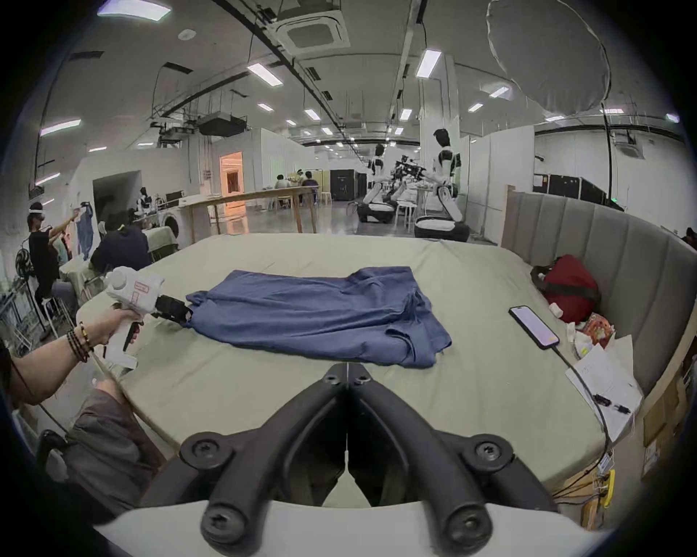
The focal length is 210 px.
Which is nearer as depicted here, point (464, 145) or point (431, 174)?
point (431, 174)

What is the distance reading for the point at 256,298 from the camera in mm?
489

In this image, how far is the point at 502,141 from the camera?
1.96 meters

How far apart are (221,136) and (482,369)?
9079mm

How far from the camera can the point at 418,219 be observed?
8.593ft

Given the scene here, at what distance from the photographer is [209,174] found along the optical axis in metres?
6.04

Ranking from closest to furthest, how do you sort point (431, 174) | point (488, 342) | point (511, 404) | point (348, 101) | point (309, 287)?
point (511, 404)
point (488, 342)
point (309, 287)
point (431, 174)
point (348, 101)

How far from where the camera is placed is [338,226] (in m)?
3.88

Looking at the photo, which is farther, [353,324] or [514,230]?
[514,230]

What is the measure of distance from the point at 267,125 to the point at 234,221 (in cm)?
501.6

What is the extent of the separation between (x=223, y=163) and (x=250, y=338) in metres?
8.60

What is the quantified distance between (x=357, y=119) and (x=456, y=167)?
7354 mm

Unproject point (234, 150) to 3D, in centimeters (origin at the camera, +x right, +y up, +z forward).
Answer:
(-414.2, 466.2, 579.8)

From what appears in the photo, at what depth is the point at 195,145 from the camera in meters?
5.11

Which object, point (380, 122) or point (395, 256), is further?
point (380, 122)

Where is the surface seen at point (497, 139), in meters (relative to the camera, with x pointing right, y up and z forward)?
(2.206, 2.068, 2.050)

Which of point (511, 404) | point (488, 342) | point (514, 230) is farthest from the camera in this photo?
point (514, 230)

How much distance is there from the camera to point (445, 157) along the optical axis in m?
1.95

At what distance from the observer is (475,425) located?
0.668ft

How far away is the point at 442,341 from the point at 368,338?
14.7 centimetres

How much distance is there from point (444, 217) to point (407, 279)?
2.35m

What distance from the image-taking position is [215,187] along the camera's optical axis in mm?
6394

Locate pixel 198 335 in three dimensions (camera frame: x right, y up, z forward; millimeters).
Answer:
(-334, -125, 367)
